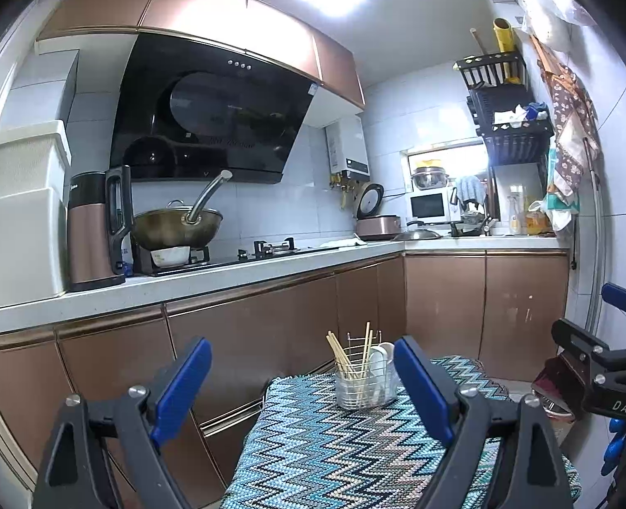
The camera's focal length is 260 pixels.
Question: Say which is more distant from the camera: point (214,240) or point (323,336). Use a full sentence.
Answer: Comparing point (214,240) with point (323,336), the object at greater depth is point (214,240).

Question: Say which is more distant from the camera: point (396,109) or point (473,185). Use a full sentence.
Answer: Comparing point (396,109) with point (473,185), the object at greater depth is point (396,109).

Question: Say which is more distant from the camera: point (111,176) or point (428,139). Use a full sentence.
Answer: Comparing point (111,176) with point (428,139), the object at greater depth is point (428,139).

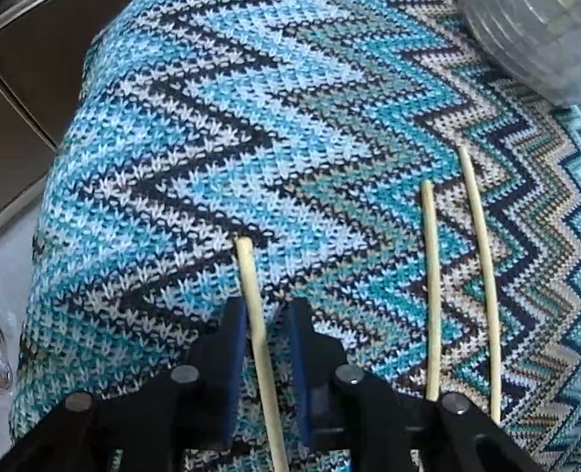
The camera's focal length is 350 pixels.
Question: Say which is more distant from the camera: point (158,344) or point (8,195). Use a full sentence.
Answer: Comparing point (158,344) with point (8,195), the object at greater depth is point (8,195).

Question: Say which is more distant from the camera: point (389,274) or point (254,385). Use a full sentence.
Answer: Comparing point (389,274) with point (254,385), the object at greater depth is point (389,274).

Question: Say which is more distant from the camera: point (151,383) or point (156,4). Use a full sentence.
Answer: Comparing point (151,383) with point (156,4), the object at greater depth is point (156,4).

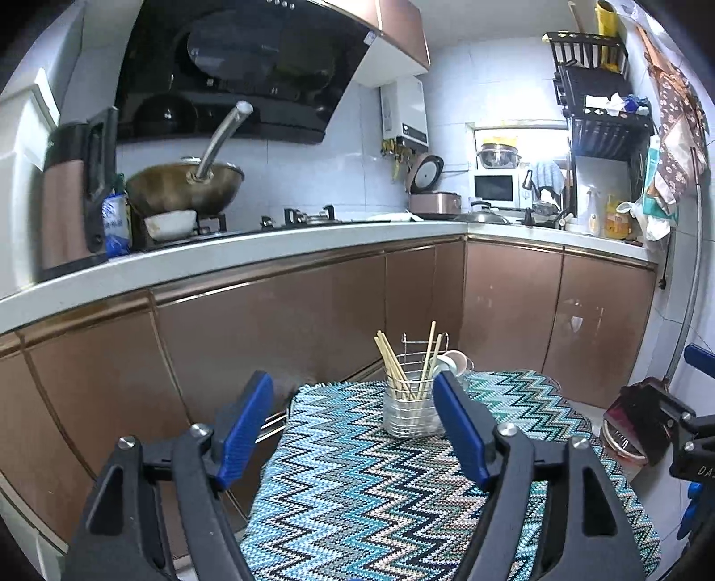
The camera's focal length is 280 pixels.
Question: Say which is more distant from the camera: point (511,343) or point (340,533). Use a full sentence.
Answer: Comparing point (511,343) with point (340,533), the object at greater depth is point (511,343).

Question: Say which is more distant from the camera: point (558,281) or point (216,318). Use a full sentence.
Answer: Comparing point (558,281) with point (216,318), the object at greater depth is point (558,281).

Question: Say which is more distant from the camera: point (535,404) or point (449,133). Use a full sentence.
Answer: Comparing point (535,404) with point (449,133), the object at greater depth is point (449,133).

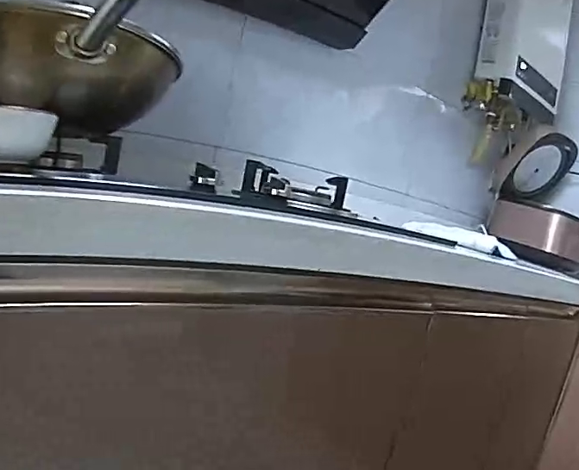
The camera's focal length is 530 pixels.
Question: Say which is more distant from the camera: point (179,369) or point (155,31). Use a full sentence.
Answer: Comparing point (179,369) with point (155,31), the object at greater depth is point (155,31).

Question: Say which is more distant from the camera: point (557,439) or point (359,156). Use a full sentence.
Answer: Comparing point (557,439) with point (359,156), the object at greater depth is point (359,156).

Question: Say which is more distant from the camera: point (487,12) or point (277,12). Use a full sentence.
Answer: Comparing point (487,12) with point (277,12), the object at greater depth is point (487,12).

